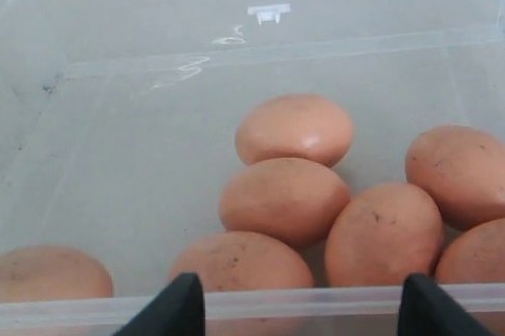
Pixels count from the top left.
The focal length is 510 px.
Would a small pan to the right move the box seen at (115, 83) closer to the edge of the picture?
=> yes
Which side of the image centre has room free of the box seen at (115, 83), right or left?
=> right
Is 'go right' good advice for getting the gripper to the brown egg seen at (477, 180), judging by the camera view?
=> yes
